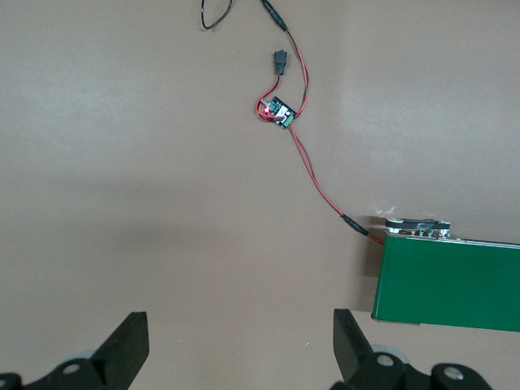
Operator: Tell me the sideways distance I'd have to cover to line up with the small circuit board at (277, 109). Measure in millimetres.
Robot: Right: 35 mm
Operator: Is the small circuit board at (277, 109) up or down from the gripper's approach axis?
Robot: Up
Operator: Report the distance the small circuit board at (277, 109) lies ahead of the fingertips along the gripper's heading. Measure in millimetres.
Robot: ~398 mm
